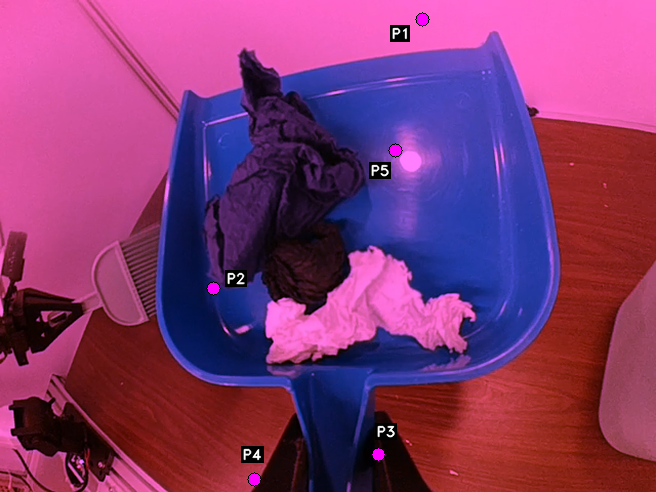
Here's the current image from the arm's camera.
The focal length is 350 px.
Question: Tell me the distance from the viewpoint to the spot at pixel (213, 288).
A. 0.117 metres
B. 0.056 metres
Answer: A.

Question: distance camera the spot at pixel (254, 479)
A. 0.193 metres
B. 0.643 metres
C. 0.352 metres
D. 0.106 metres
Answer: C.

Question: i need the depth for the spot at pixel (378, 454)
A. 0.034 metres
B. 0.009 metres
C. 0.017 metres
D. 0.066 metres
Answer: D.

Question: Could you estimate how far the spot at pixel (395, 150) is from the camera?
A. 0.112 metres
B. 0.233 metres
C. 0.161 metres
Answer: A.

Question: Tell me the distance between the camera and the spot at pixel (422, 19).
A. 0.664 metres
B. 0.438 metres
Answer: B.

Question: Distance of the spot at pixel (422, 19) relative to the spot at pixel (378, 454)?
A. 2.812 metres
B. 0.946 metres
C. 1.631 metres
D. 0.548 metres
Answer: D.

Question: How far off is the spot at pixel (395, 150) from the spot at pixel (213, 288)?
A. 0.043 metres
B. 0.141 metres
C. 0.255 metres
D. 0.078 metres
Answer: D.

